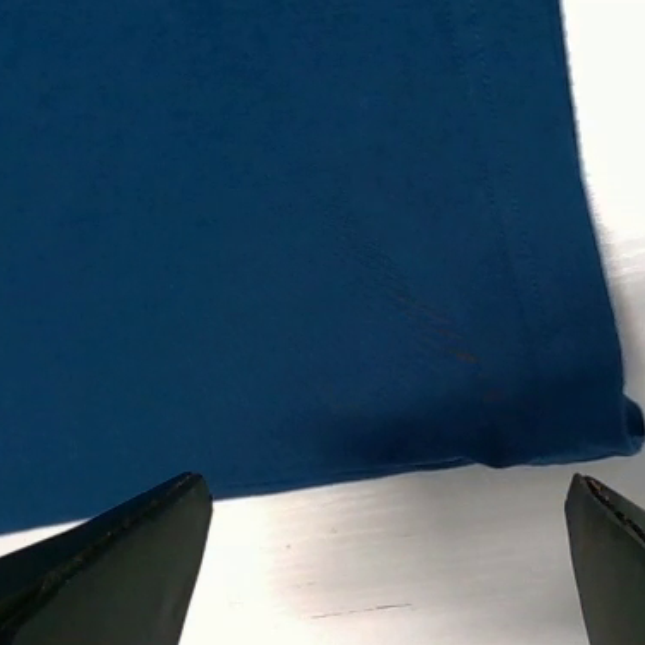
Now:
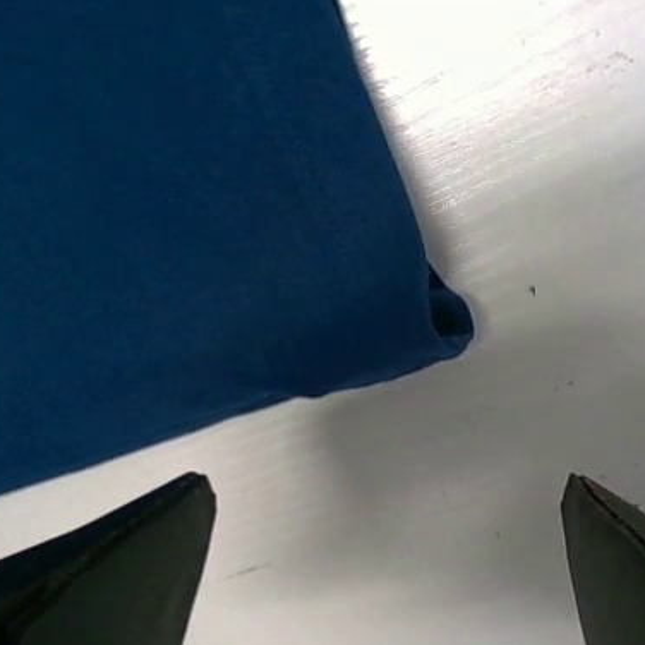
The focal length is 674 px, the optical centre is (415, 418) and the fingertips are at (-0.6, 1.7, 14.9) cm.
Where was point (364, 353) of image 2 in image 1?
[551, 437]
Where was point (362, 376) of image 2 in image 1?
[547, 456]
